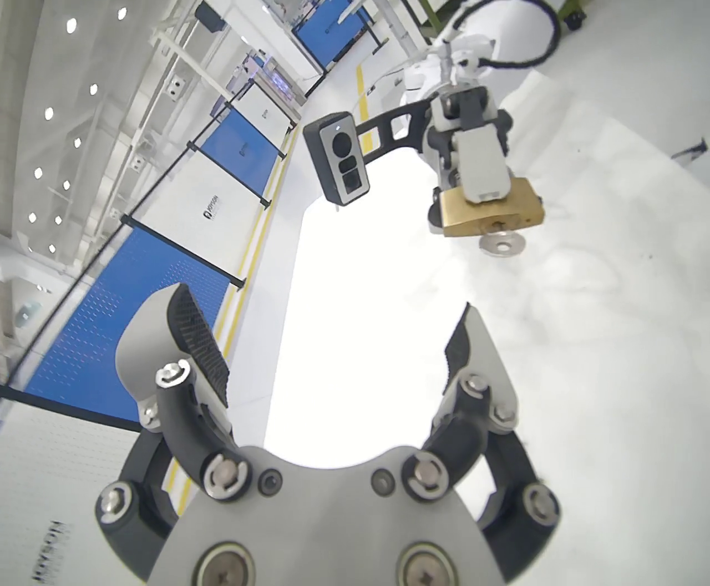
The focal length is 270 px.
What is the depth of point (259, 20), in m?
4.09
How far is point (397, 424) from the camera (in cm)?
29.2
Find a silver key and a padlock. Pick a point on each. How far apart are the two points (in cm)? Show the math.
Silver key: at (500, 244), depth ≈ 13.2 cm
Padlock: at (491, 209), depth ≈ 12.8 cm
Difference in the image plane ≈ 1.8 cm
Depth difference = 13.2 − 12.8 = 0.4 cm
Distance = √(difference in the image plane² + depth difference²) = √(1.8² + 0.4²) = 1.8 cm
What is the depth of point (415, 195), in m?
0.47
